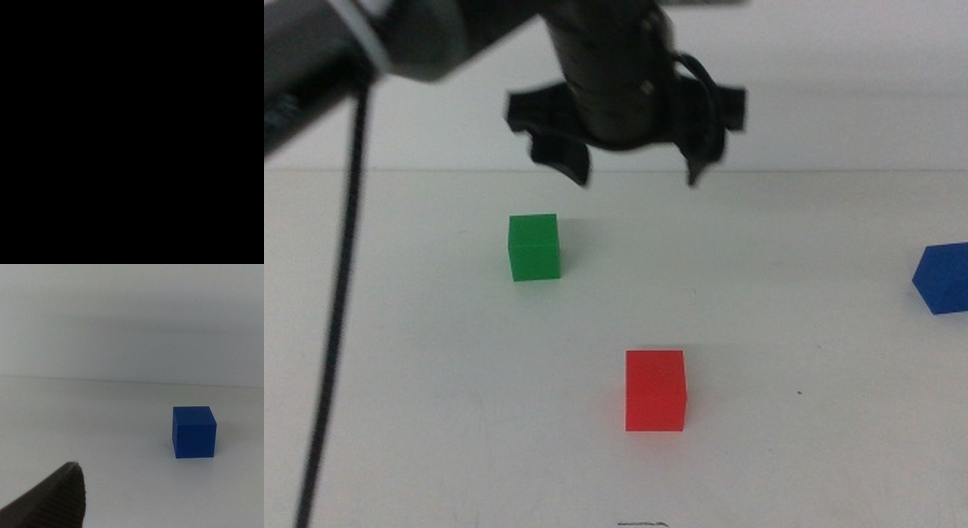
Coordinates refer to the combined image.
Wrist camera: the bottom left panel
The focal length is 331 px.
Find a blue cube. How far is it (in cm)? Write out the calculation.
Pixel: (193, 432)
Edge pixels: (194, 406), (194, 458)
Size in the image = 458 - 406 = 52 px
True size ~ 6.9 cm
Depth = focal length * true size / size in the image = 331 * 6.9 / 52 = 43.9 cm
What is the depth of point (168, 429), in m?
0.502
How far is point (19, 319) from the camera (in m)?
0.634
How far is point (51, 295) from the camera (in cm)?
61.2
